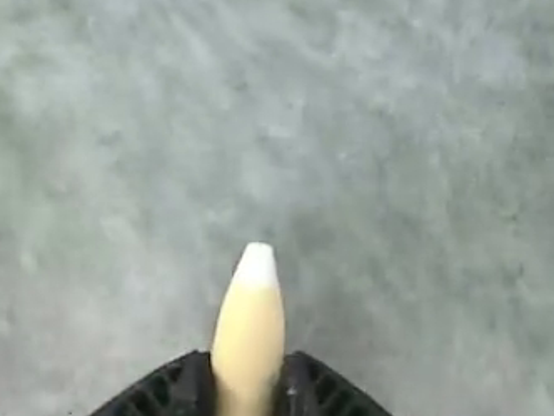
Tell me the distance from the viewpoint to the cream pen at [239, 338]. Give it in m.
0.124 meters
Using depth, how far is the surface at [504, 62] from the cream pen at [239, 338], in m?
0.065 meters
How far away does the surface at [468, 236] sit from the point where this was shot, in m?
0.133 meters
